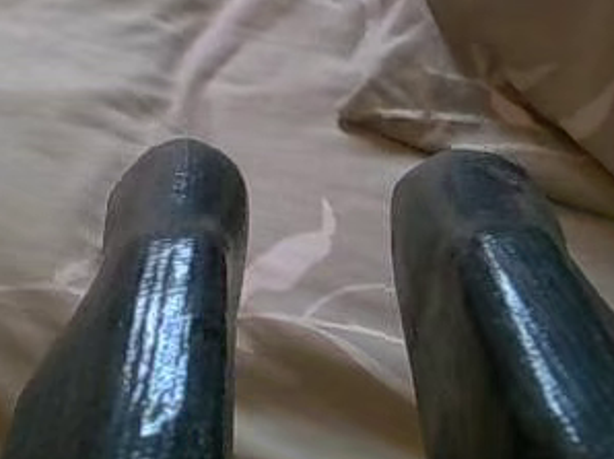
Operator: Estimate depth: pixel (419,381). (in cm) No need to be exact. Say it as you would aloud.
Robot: Nine centimetres
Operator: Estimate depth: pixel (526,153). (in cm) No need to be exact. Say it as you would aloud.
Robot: Thirty-four centimetres
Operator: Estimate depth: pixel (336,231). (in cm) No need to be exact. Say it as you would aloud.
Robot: Thirty-two centimetres
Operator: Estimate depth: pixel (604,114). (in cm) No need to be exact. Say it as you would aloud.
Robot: Thirty-two centimetres
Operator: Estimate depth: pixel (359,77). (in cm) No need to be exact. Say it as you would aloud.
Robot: Thirty-six centimetres
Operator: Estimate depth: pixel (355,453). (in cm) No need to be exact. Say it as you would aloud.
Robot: Twenty-nine centimetres
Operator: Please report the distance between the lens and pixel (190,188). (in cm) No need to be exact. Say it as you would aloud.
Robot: Nine centimetres
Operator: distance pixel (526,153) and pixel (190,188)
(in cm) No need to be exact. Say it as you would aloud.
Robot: Twenty-seven centimetres
